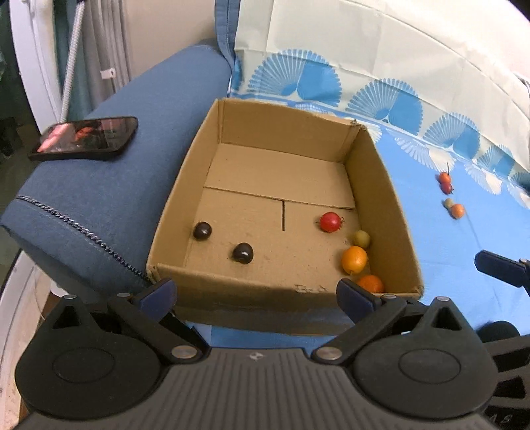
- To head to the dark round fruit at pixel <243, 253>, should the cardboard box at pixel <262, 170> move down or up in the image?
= down
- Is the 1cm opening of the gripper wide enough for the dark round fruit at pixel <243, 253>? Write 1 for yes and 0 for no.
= 0
